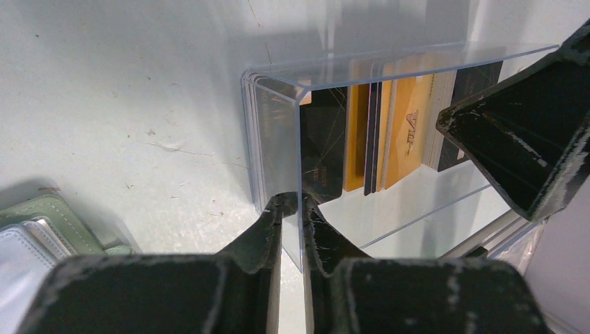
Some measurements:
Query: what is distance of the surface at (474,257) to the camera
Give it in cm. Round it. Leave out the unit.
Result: 41
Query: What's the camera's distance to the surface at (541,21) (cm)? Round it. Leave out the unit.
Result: 28
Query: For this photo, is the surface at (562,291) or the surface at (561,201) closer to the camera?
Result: surface at (561,201)
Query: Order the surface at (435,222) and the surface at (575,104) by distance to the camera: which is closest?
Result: surface at (575,104)
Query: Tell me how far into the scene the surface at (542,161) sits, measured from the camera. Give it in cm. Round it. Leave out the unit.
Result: 12
